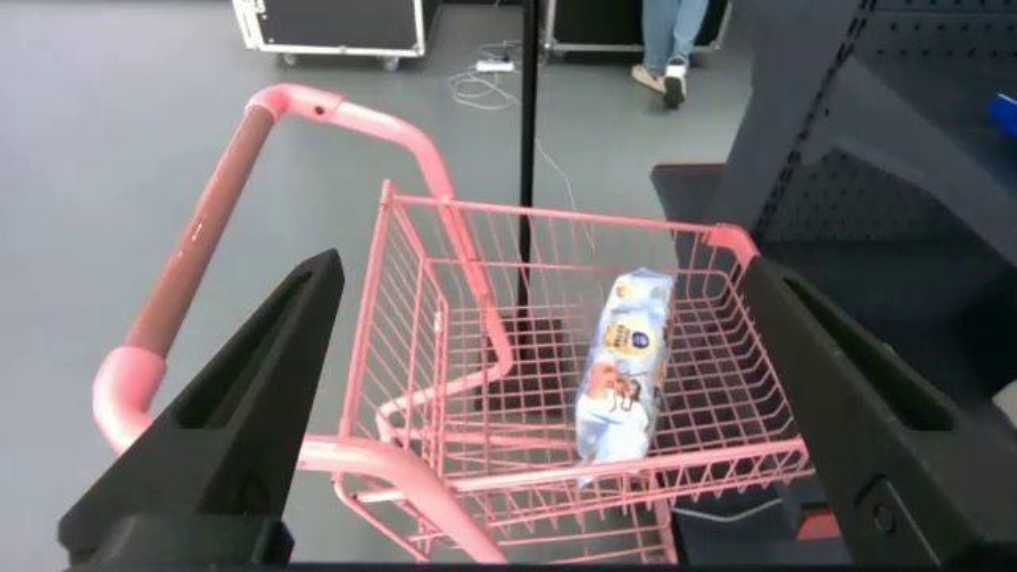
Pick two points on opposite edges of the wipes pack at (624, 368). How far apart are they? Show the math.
True size: about 8.3 cm
Endpoints: (586, 359), (663, 378)
Apparent size = sqrt((663 - 586)^2 + (378 - 359)^2) = 79 px
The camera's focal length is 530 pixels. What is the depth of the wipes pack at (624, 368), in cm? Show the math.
Depth = focal length * true size / apparent size = 530 * 8.3 / 79 = 55.7 cm
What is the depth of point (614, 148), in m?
1.934
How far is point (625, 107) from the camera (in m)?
2.107
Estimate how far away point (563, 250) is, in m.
1.582
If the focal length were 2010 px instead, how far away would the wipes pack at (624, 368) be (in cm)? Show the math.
Depth = focal length * true size / apparent size = 2010 * 8.3 / 79 = 211.2 cm
